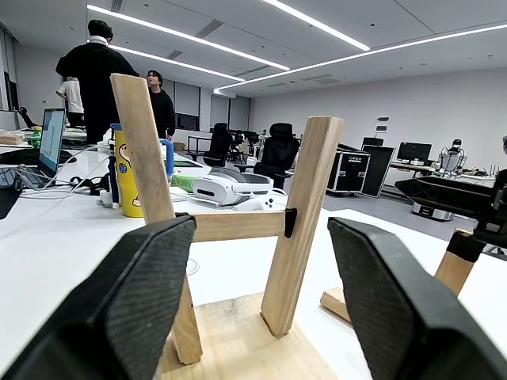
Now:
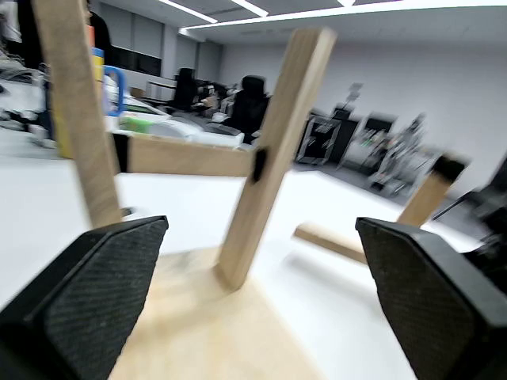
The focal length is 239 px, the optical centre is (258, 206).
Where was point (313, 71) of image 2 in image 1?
[332, 148]
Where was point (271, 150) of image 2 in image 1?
[299, 211]
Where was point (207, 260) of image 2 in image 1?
[254, 307]
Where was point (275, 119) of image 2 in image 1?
[304, 185]
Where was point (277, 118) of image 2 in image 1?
[306, 184]
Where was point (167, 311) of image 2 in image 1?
[222, 356]
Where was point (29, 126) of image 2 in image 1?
[98, 189]
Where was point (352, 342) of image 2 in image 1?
out of view
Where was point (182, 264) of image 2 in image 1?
[232, 310]
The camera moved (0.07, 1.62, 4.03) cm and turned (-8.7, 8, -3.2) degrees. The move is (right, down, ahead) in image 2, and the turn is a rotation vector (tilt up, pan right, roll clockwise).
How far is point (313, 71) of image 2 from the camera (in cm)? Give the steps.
Match in image 1: (332, 148)
Lens distortion: small
Without the rotation = (332, 148) rotated by (8.7, -8, 3.2) degrees = (303, 114)
Parallax in y = 114 - 71 = 43 px
Pixels from centre = 114 - 206 = -92 px
Depth = (focal length * move down - pixels from centre * move ahead) / parallax = (239 * 1.62 - (-92) * 4.03) / 43 = (387.18 - (-370.76)) / 43 = 757.94 / 43 = 17.6 cm
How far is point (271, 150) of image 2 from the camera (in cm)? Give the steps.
Match in image 1: (299, 211)
Lens distortion: small
Without the rotation = (299, 211) rotated by (8.7, -8, 3.2) degrees = (266, 176)
Parallax in y = 176 - 150 = 26 px
Pixels from centre = 176 - 206 = -30 px
Depth = (focal length * move down - pixels from centre * move ahead) / parallax = (239 * 1.62 - (-30) * 4.03) / 26 = (387.18 - (-120.9)) / 26 = 508.08 / 26 = 19.5 cm
